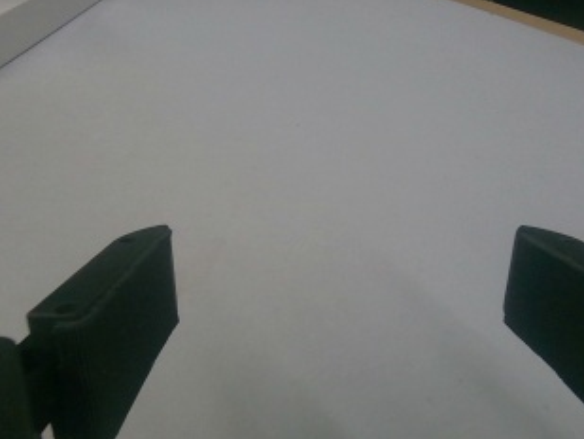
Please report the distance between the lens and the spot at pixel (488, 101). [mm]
301 mm
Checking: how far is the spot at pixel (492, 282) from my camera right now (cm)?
18.3 cm
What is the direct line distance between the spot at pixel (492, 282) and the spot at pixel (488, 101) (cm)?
17.4 cm
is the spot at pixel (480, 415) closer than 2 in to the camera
No
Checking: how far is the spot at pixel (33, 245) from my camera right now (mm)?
189 mm
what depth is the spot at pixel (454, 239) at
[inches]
7.9 in
